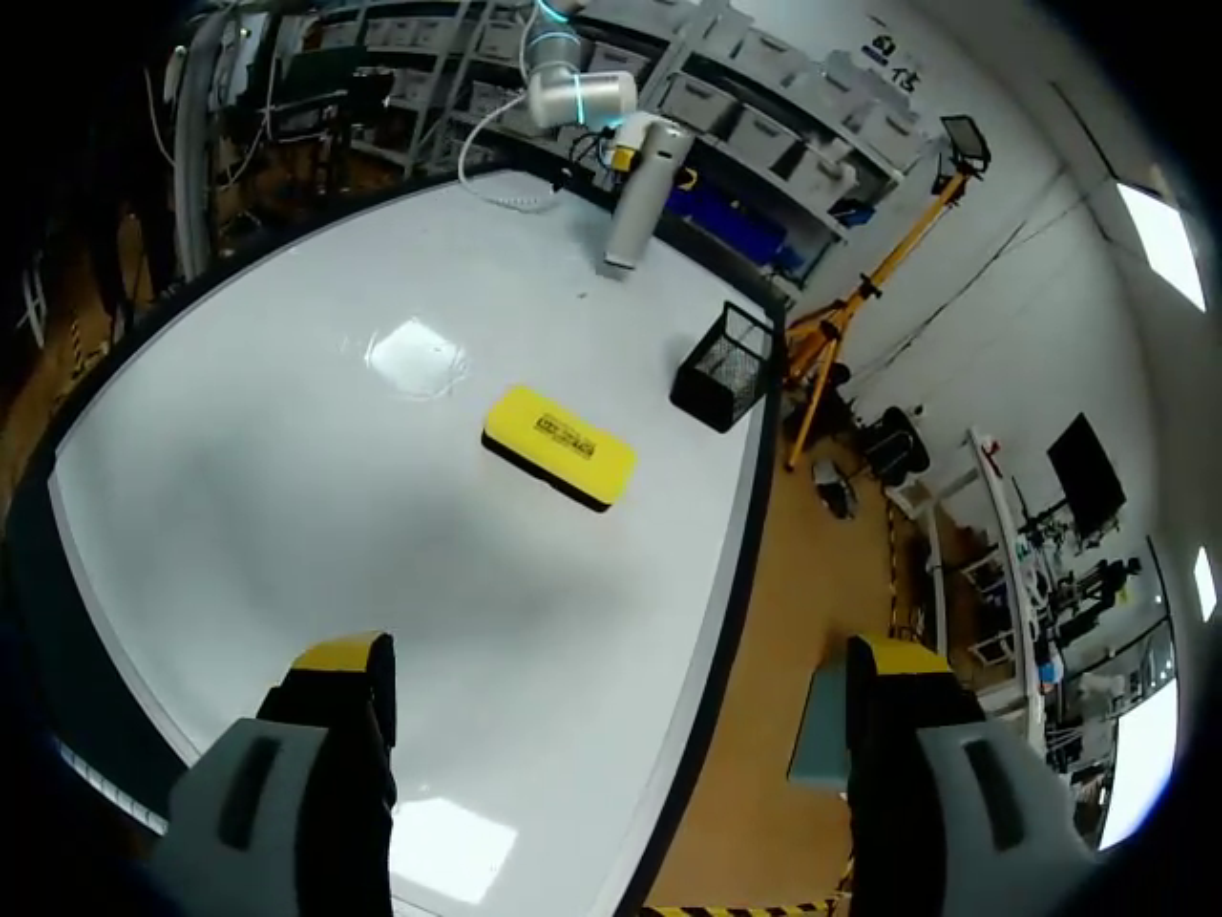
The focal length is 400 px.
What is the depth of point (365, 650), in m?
0.072
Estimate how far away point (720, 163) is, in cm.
168.5
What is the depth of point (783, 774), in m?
0.964
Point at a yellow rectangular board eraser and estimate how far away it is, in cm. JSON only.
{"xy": [587, 463], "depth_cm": 28.0}
